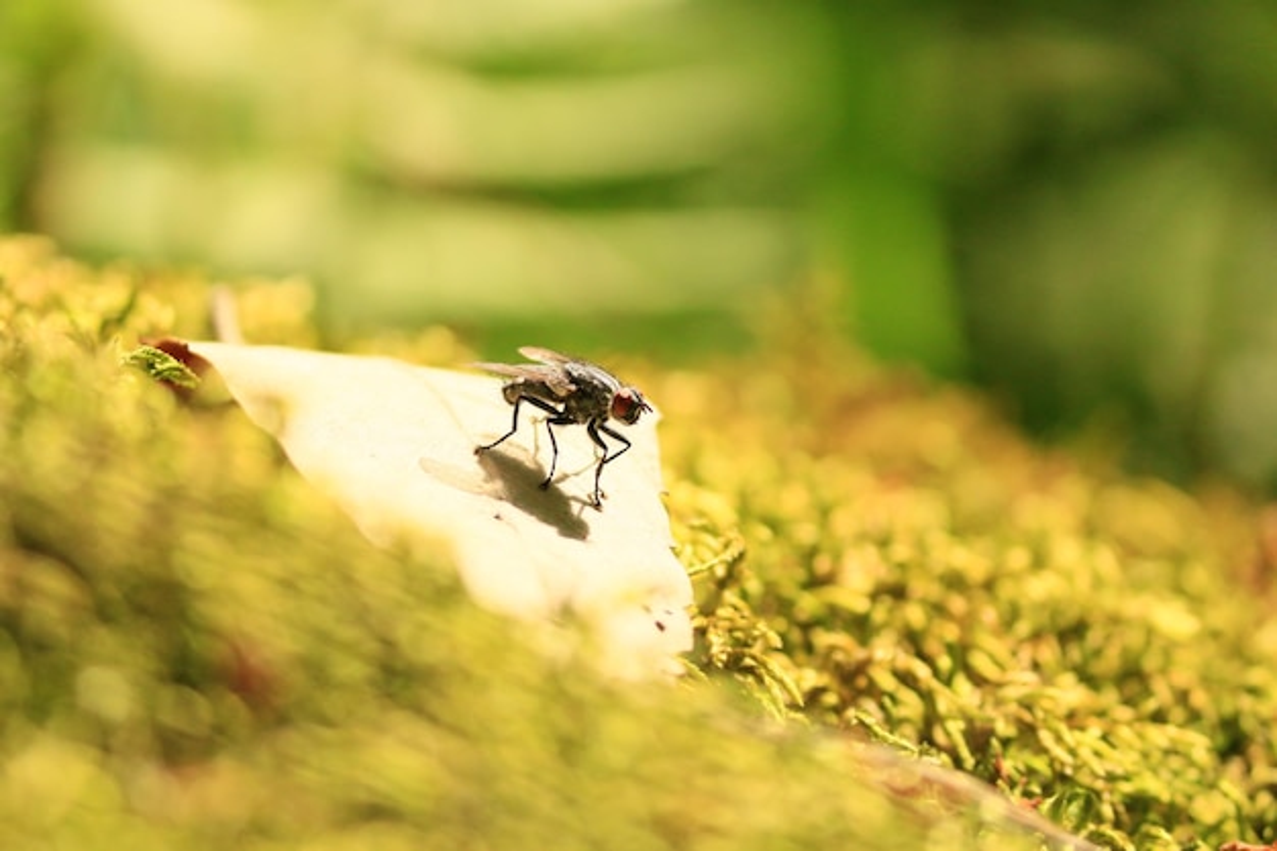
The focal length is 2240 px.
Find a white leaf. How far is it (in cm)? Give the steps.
Location: (484, 494)
Edge pixels: (194, 343), (688, 605)
Size in pixels = sqrt((688 - 194)**2 + (605 - 343)**2) = 559 px
Physical size ~ 2.7 cm
Distance from the camera = focal length * physical size / size in pixels = 2240 * 2.7 / 559 = 10.8 cm
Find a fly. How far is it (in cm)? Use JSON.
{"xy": [570, 403], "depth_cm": 12.1}
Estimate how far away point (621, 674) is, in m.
0.10
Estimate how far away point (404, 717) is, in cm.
9.4
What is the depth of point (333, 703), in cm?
9.4
